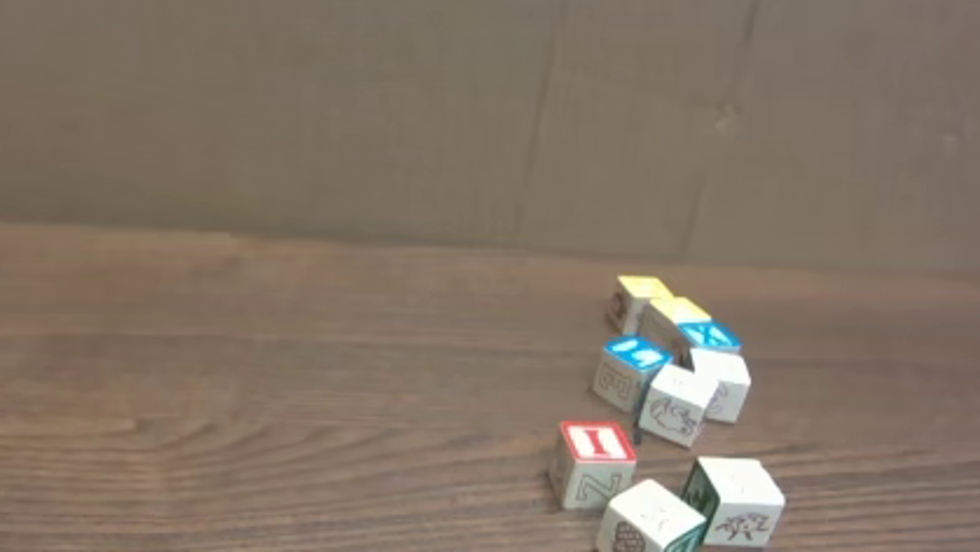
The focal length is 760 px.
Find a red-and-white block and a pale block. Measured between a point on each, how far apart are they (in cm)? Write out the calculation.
Red-and-white block: at (595, 464), depth ≈ 34.8 cm
Pale block: at (684, 391), depth ≈ 40.5 cm
Offset in the image plane ≈ 7.0 cm
Depth offset = 40.5 − 34.8 = 5.7 cm
Total distance = √(offset in the image plane² + depth offset²) = √(7.0² + 5.7²) = 9.0 cm
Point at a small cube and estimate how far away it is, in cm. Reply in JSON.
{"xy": [651, 527], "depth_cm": 31.4}
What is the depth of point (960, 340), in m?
0.556
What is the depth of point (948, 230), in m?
0.643
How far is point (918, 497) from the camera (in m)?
0.394
